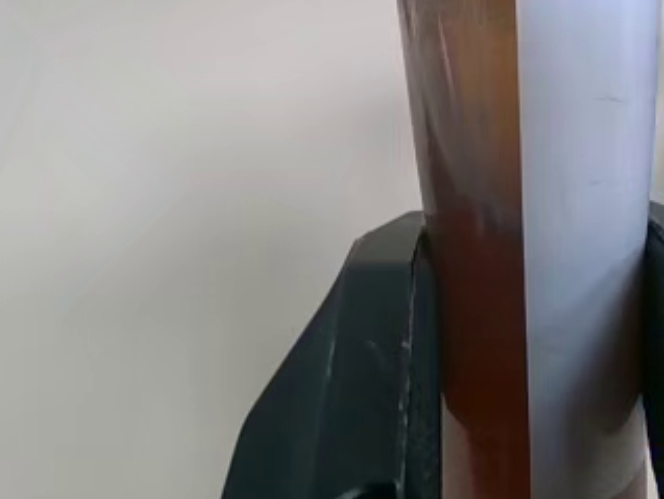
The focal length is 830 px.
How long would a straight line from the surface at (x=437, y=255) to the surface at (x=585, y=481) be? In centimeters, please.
2.9

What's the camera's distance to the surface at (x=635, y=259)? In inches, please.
3.1

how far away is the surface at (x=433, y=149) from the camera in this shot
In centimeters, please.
7.9

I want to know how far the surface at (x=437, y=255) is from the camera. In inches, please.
3.3

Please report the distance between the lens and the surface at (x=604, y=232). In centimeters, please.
7.5

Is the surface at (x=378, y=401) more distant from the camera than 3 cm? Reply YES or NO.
YES

